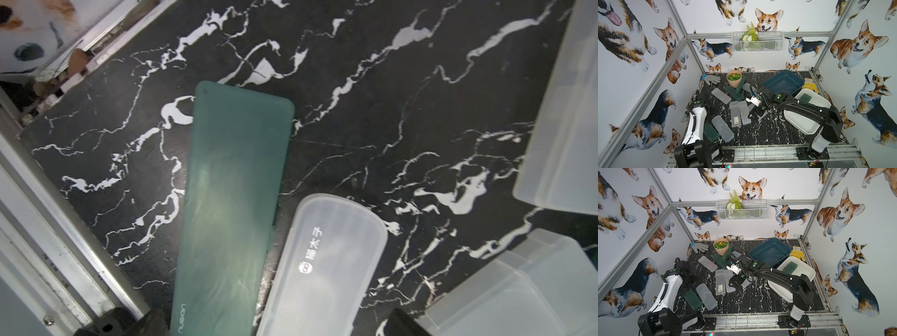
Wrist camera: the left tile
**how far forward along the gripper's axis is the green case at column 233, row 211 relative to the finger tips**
about 3.3 inches

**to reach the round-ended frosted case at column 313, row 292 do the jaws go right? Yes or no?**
yes

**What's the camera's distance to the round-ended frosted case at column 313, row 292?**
about 7.4 inches

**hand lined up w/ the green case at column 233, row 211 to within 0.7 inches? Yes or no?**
no

